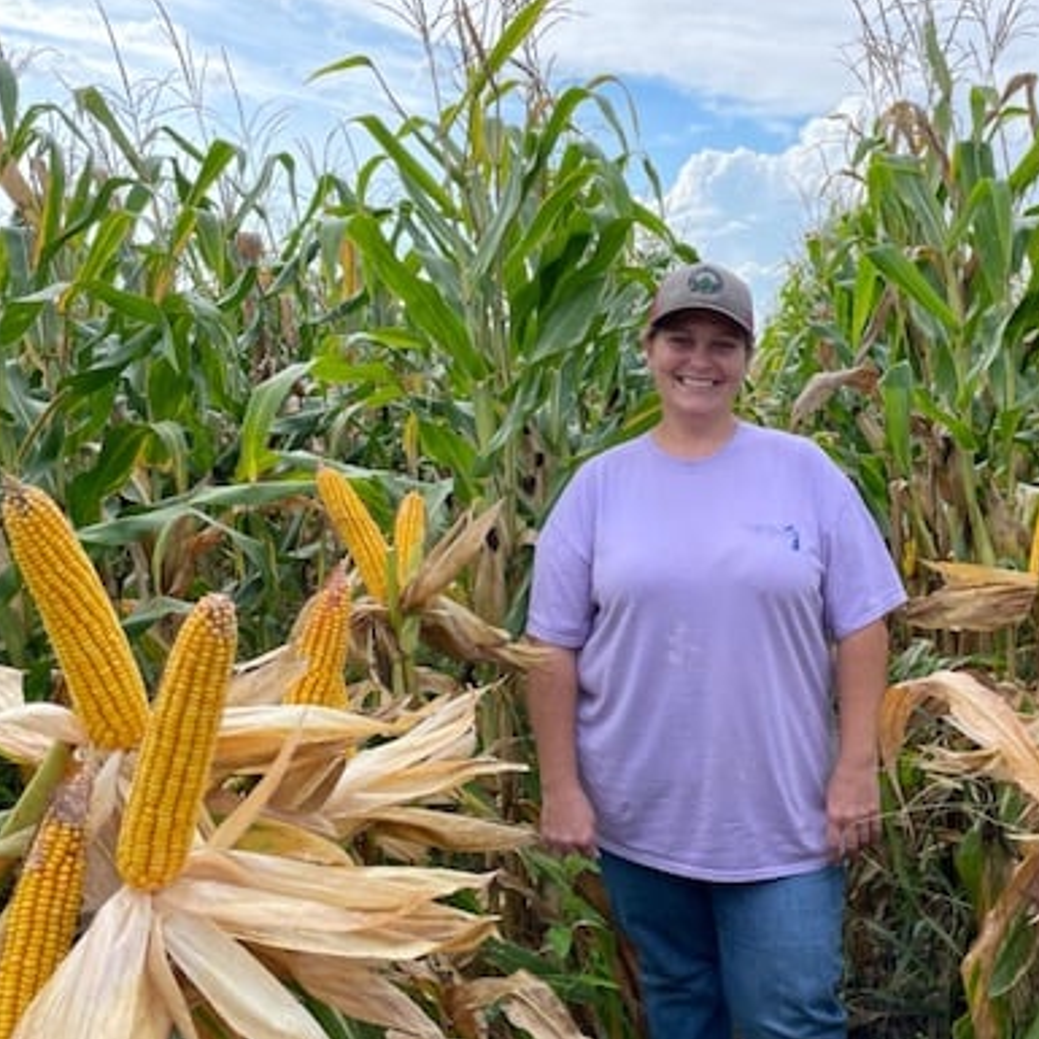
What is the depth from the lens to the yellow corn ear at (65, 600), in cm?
171.2
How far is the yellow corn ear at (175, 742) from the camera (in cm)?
162.2
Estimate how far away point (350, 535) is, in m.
3.011
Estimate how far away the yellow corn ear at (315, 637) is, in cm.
220.9
